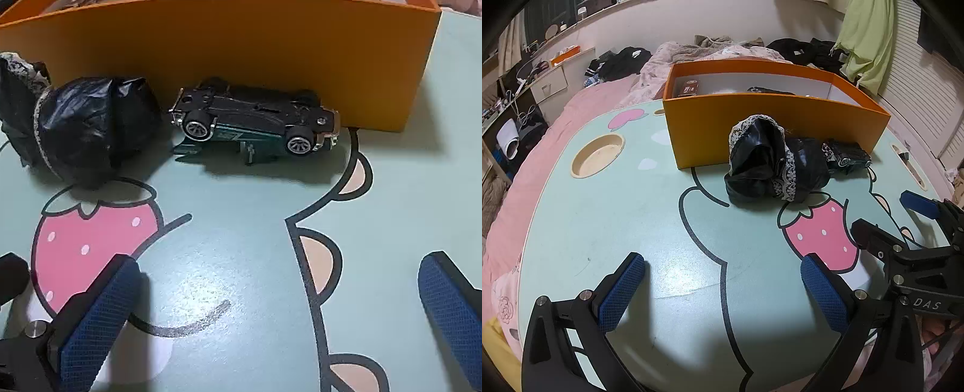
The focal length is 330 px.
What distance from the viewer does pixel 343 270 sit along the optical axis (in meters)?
0.11

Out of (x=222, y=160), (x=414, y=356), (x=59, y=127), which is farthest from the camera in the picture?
(x=222, y=160)

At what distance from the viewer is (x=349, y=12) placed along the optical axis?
10.2cm

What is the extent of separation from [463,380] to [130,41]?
0.629ft

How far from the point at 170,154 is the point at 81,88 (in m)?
0.05

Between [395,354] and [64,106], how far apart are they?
159mm

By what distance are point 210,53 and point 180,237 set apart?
3.03 inches

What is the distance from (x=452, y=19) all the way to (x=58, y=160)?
1.004ft

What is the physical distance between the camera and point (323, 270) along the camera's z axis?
11.6 centimetres

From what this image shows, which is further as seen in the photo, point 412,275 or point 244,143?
point 244,143

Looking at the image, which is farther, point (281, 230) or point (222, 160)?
point (222, 160)

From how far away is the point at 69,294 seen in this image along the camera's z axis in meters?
0.12

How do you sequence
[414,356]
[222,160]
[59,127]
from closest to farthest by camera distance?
[414,356] < [59,127] < [222,160]

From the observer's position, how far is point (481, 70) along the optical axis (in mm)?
171

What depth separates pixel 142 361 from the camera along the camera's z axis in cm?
10.3

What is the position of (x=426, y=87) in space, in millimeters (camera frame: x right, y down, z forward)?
(109, -63, 164)

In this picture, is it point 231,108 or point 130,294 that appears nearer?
point 130,294

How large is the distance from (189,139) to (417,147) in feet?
0.35

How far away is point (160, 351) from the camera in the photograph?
0.343 ft

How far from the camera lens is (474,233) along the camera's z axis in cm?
11.3

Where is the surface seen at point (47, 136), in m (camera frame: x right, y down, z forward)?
(-0.084, -0.023, 0.123)

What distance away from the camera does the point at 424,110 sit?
15.4cm

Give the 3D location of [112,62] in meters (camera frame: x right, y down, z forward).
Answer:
(-0.065, -0.063, 0.144)
